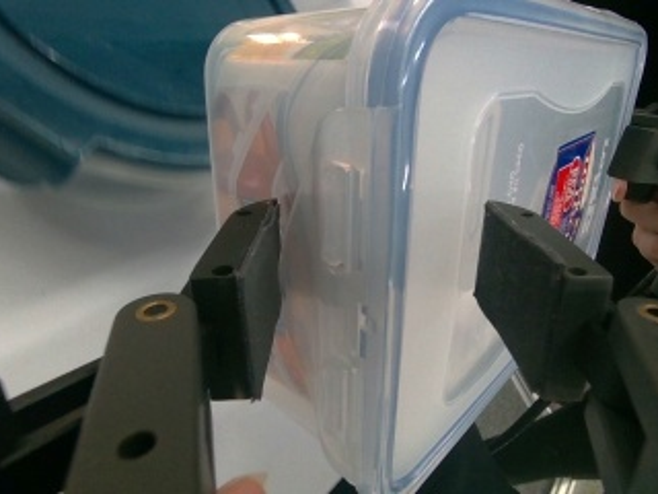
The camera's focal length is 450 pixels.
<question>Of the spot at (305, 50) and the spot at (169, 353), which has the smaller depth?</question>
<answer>the spot at (169, 353)</answer>
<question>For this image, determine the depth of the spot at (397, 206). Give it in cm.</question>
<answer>about 9.0 cm</answer>
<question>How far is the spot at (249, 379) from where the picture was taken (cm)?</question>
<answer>about 8.1 cm</answer>
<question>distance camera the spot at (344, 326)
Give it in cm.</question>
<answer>about 10.7 cm</answer>
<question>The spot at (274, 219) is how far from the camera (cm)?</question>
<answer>about 10.3 cm</answer>
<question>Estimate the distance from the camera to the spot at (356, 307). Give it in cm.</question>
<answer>about 10.3 cm</answer>
